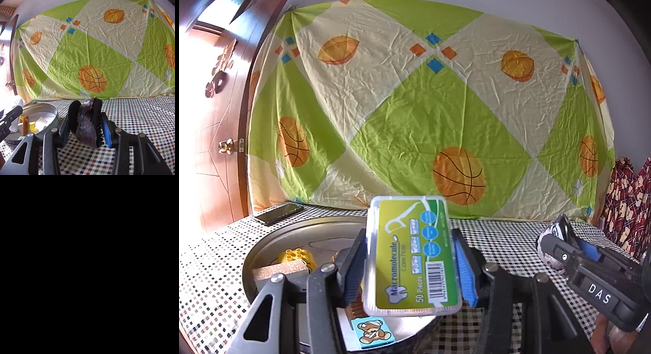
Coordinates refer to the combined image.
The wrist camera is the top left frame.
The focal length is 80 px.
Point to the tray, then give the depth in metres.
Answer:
(54, 110), 0.320 metres

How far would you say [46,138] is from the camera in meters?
0.06

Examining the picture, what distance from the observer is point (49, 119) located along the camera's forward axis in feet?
1.04

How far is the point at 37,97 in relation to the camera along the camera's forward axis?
56.7 centimetres

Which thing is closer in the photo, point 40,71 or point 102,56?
point 102,56

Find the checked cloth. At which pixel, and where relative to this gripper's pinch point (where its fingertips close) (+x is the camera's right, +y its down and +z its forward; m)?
(145, 121), offset (0.210, 0.072, 0.096)

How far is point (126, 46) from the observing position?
36.5 cm

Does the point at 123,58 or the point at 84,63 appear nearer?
the point at 123,58

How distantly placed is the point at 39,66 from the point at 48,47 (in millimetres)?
164

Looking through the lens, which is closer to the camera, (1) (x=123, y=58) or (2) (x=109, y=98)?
(1) (x=123, y=58)

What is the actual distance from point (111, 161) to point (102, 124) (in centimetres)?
12.1

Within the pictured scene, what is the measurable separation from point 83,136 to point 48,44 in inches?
22.21

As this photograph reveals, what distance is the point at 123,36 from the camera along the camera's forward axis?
0.35 meters

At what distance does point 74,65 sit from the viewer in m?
0.45

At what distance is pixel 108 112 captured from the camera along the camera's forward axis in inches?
13.39

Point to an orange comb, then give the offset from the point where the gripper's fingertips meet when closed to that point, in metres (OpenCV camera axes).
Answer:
(25, 125), offset (-0.212, 0.082, 0.075)

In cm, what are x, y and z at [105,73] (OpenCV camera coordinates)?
(9.4, -7.4, 42.6)

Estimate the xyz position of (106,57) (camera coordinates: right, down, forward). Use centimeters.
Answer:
(9.6, -15.5, 40.4)

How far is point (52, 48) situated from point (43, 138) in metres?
0.53

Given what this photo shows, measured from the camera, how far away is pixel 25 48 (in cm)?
51.3
